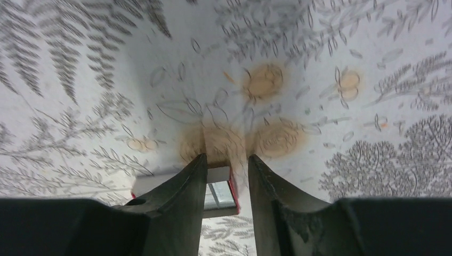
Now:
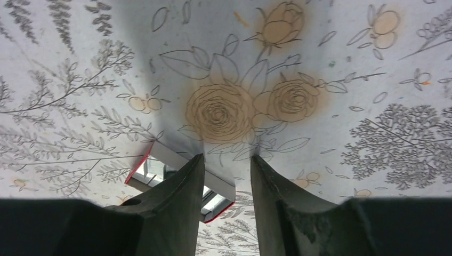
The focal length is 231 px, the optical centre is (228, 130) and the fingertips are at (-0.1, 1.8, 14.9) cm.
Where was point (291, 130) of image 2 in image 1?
[275, 164]
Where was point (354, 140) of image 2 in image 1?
[328, 170]
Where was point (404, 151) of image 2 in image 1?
[371, 177]
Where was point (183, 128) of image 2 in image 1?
[177, 164]
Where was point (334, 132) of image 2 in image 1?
[312, 164]
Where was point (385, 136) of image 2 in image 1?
[354, 166]
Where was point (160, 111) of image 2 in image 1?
[156, 150]
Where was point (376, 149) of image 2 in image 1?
[347, 176]
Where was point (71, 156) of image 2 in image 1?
[68, 190]
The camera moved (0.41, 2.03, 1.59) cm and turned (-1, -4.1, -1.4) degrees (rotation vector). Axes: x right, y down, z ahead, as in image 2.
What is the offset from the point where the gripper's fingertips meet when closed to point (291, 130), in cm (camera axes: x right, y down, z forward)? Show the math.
Match in image 1: (275, 164)
Lens distortion: small
Without the rotation = (275, 164) rotated by (1, 4.1, 1.4) degrees = (292, 162)
Shift in y = 162 - 130 = 32 px
Pixels from centre = 162 - 130 = 32 px
Depth = (focal length * move down - pixels from centre * move ahead) / shift = (231 * 2.03 - 32 * 1.59) / 32 = (468.93 - 50.88) / 32 = 418.05 / 32 = 13.1 cm
Right of the camera = (x - centre x) * depth / focal length = (291 - 228) * 13.1 / 231 = 3.6 cm
Down from the camera = (y - centre y) * depth / focal length = (130 - 130) * 13.1 / 231 = 0.0 cm
Offset = (right, down, depth) - fingertips = (3.6, 0.0, 13.1) - (-0.1, 1.8, 14.9) = (3.7, -1.8, -1.8) cm
Between the fingers? no
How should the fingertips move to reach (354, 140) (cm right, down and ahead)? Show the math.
Match in image 1: (328, 170)
Lens distortion: small
Without the rotation = (328, 170) rotated by (1, 4.1, 1.4) degrees = (347, 170)
Shift in y = 170 - 140 = 30 px
Pixels from centre = 170 - 130 = 40 px
Depth = (focal length * move down - pixels from centre * move ahead) / shift = (231 * 2.03 - 40 * 1.59) / 30 = (468.93 - 63.6) / 30 = 405.33 / 30 = 13.5 cm
Right of the camera = (x - centre x) * depth / focal length = (354 - 228) * 13.5 / 231 = 7.4 cm
Down from the camera = (y - centre y) * depth / focal length = (140 - 130) * 13.5 / 231 = 0.6 cm
Offset = (right, down, depth) - fingertips = (7.4, 0.6, 13.5) - (-0.1, 1.8, 14.9) = (7.5, -1.2, -1.4) cm
Between the fingers? no
